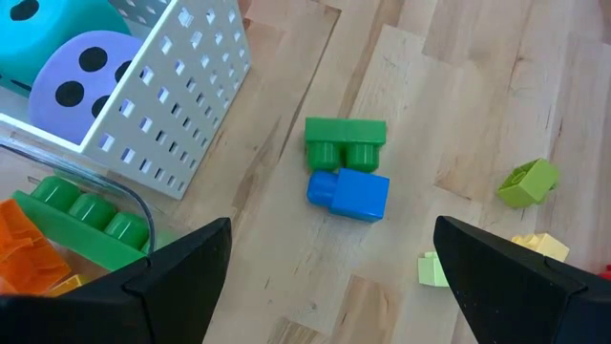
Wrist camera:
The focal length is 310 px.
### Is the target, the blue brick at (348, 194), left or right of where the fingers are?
right

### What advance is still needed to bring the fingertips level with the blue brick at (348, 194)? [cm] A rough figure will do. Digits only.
11

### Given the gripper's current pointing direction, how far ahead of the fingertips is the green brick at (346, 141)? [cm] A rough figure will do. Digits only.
14

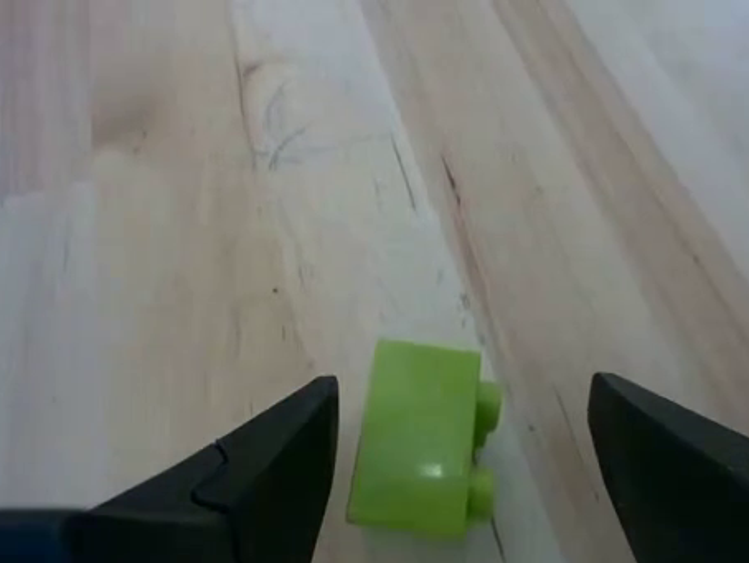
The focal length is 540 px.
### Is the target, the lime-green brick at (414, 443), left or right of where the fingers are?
left

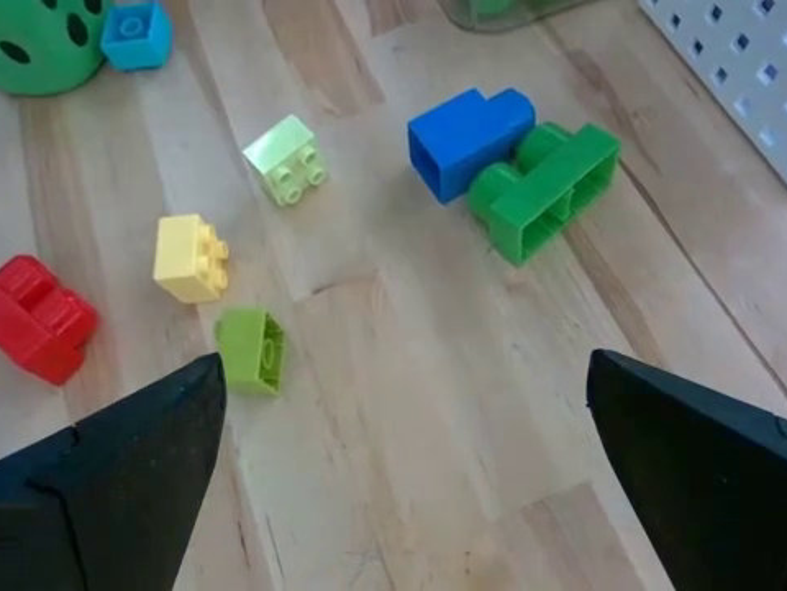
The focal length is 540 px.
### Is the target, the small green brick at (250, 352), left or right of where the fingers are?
left

